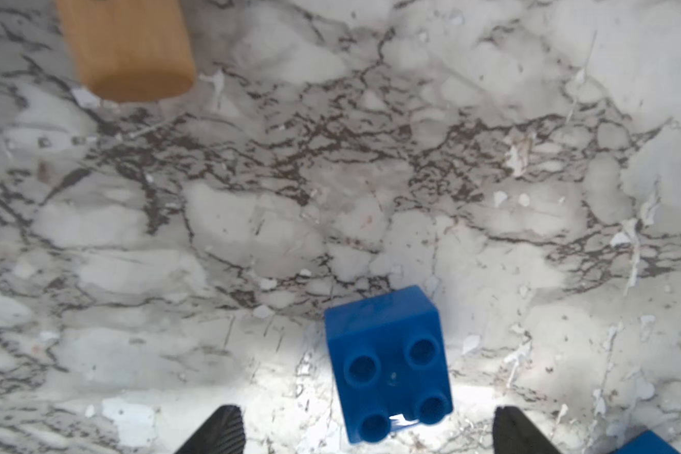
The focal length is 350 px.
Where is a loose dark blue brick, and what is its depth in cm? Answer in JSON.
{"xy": [387, 364], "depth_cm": 9.2}
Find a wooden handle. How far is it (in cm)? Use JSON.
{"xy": [114, 0], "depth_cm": 6.7}
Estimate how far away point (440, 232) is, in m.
0.114
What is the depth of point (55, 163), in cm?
9.4
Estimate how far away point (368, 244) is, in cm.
11.1
